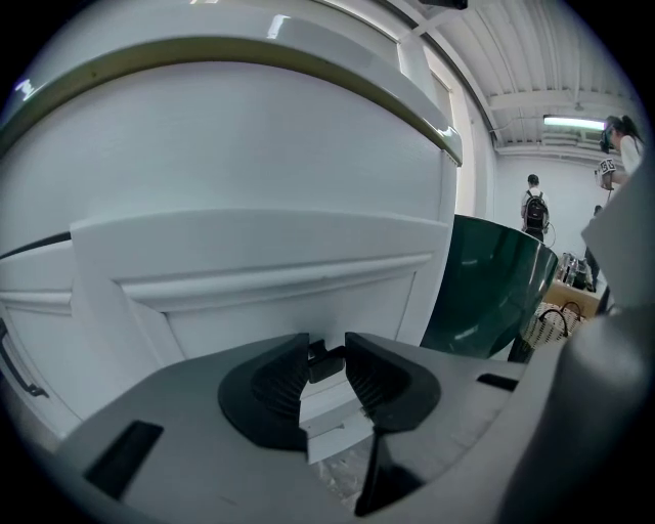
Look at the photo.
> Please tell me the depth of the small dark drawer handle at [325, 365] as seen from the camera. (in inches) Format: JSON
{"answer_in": 3.7}
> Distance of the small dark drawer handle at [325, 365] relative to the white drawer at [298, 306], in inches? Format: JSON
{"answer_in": 1.8}
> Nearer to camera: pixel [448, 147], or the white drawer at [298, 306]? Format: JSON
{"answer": "white drawer at [298, 306]"}
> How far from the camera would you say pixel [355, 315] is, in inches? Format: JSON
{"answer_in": 4.4}
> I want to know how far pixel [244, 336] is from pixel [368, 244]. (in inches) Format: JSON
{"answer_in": 4.0}
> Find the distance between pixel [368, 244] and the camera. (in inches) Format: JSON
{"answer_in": 3.9}
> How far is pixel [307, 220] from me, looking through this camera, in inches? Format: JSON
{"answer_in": 3.2}
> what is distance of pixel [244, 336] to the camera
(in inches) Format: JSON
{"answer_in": 3.4}
